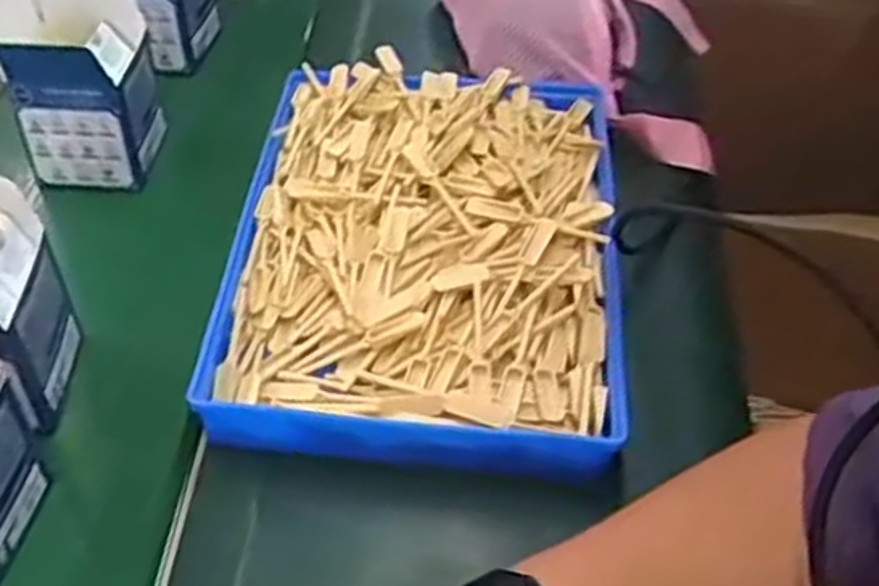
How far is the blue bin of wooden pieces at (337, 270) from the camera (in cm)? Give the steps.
Endpoints: (188, 386), (625, 386)
Physical span ≈ 28.0 cm
Apparent span = 625 - 188 = 437 px
Focal length ≈ 980 px
Distance from the camera = focal length × physical span / apparent span = 980 × 28.0 / 437 = 62.8 cm
